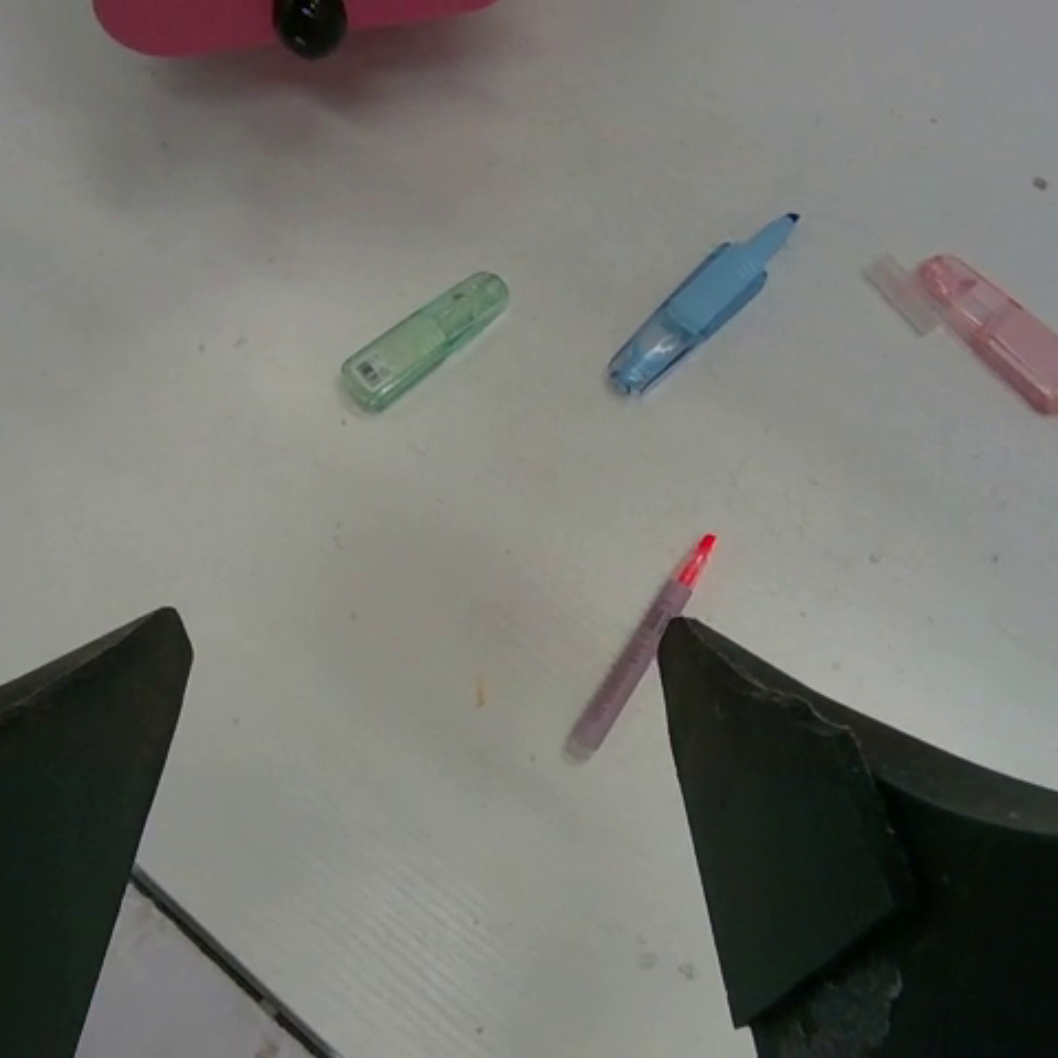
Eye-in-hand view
the blue highlighter at pixel [728, 281] major axis length ... 0.117 meters
depth to the pink highlighter at pixel [1008, 336] ... 0.362 meters
the blue highlighter at pixel [728, 281] observed depth ... 0.379 meters
